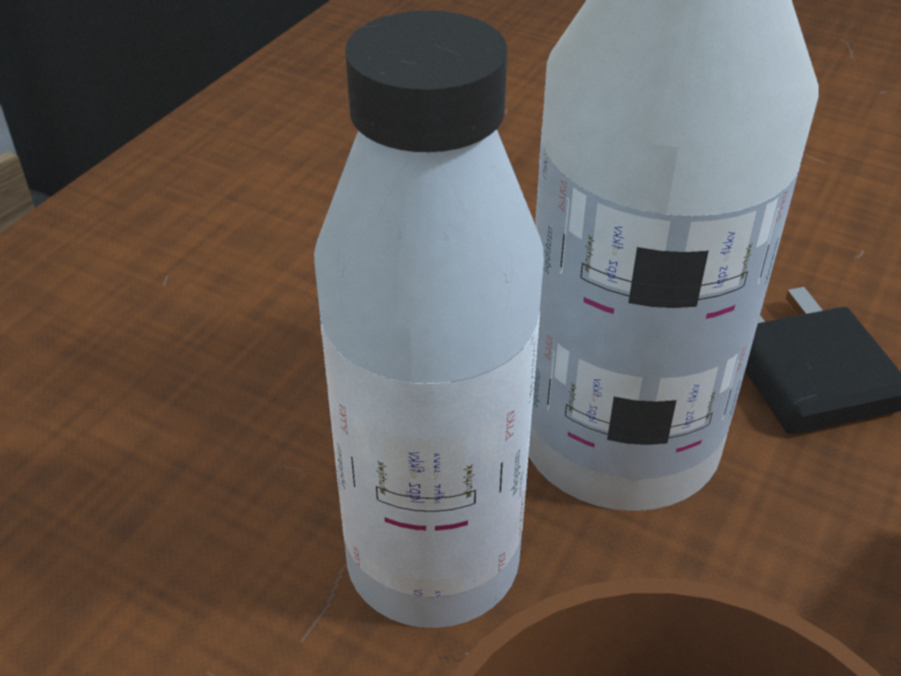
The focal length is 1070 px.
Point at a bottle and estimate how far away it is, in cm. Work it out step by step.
Pixel: (429, 321)
Endpoints: (320, 319), (538, 319)
Span in pixels = 538 - 320 = 218 px
True span ≈ 4.7 cm
Distance from the camera = focal length · true span / span in pixels = 1070 · 4.7 / 218 = 23.1 cm
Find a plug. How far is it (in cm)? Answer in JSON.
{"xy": [821, 368], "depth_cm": 34.1}
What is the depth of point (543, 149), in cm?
26.3
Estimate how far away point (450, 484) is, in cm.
24.6
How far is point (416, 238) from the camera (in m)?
0.205
